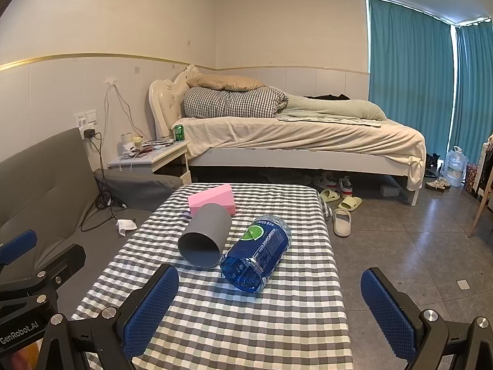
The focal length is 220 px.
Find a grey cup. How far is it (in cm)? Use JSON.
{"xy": [210, 220], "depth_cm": 33.6}
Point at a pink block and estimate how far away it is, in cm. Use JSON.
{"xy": [222, 196], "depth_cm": 44.7}
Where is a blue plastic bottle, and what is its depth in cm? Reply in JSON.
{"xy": [250, 262], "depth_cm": 26.0}
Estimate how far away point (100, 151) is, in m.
0.993
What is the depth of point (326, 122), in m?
1.427
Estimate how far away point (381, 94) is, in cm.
248.2
